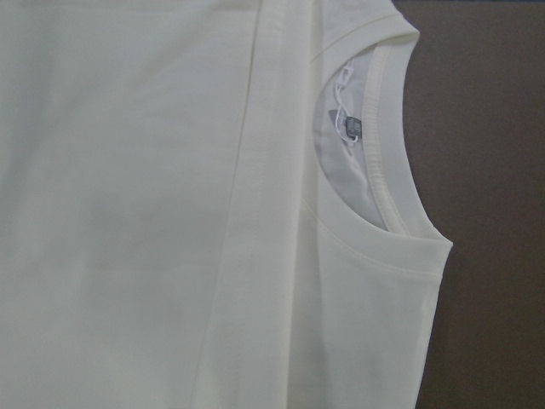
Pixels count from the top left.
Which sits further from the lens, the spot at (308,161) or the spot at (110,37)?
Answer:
The spot at (110,37)
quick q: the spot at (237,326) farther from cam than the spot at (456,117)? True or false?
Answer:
False
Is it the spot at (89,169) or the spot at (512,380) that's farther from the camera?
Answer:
The spot at (89,169)
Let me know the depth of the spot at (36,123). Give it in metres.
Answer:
Around 0.285 m
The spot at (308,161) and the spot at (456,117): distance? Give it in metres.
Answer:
Around 0.111 m
